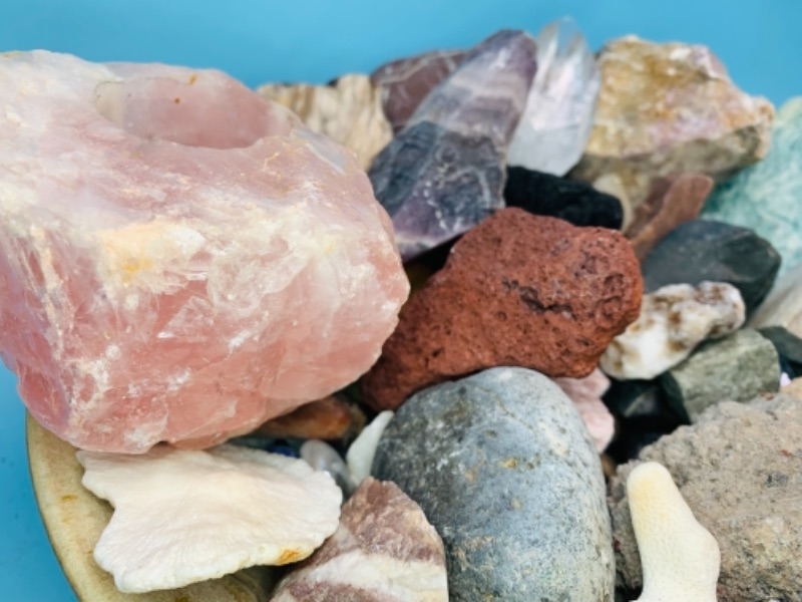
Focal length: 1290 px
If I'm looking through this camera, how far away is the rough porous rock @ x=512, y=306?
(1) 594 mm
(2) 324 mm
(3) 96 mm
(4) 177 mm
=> (2)
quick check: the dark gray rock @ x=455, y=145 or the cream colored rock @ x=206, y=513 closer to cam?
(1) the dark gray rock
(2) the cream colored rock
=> (2)
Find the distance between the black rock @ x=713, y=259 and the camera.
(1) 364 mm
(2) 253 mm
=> (1)
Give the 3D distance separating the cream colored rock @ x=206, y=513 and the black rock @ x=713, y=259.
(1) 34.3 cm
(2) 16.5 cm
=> (2)
